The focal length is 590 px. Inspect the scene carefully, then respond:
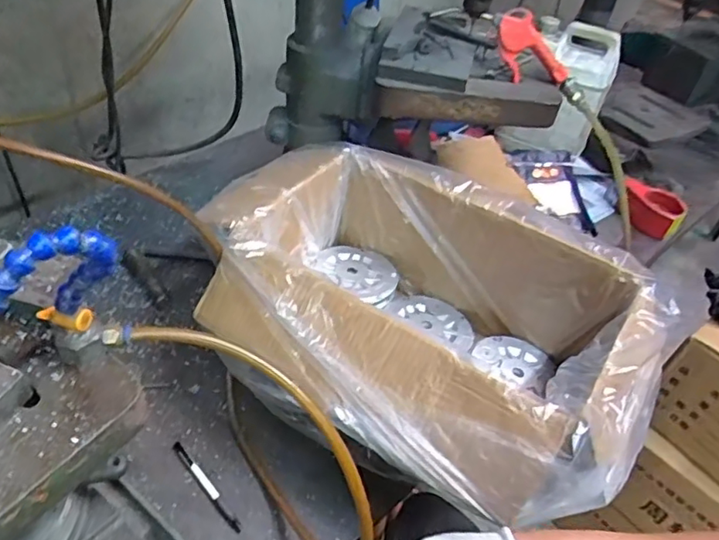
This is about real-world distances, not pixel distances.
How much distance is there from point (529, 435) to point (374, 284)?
368 mm

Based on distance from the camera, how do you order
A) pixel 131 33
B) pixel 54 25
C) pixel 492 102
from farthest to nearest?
1. pixel 131 33
2. pixel 54 25
3. pixel 492 102

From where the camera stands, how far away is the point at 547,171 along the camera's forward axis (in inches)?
44.30

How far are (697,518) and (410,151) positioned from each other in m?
0.830

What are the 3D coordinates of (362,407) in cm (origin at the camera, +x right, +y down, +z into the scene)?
(0.2, 14.4, 60.9)

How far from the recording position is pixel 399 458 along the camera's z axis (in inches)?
23.46

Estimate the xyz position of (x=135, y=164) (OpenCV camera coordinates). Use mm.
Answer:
(-436, -205, 1132)

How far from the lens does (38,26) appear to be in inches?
40.43

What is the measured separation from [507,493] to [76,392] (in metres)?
0.396

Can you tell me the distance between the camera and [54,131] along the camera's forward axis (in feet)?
3.713

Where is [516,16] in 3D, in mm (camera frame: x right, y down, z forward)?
(208, -337, 812)

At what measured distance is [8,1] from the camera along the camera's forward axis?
98.1cm

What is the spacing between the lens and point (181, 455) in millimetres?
716

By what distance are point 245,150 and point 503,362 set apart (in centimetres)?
72.5

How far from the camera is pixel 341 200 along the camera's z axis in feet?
2.944

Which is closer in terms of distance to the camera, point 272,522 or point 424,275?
point 272,522

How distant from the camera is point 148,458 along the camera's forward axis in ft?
2.345

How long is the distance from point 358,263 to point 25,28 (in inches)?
28.30

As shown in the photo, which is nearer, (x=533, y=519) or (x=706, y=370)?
(x=533, y=519)

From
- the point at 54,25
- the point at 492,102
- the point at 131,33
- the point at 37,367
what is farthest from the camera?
the point at 131,33

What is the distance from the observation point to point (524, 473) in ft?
1.816

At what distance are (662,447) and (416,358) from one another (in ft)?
2.295

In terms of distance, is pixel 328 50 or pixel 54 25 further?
pixel 54 25
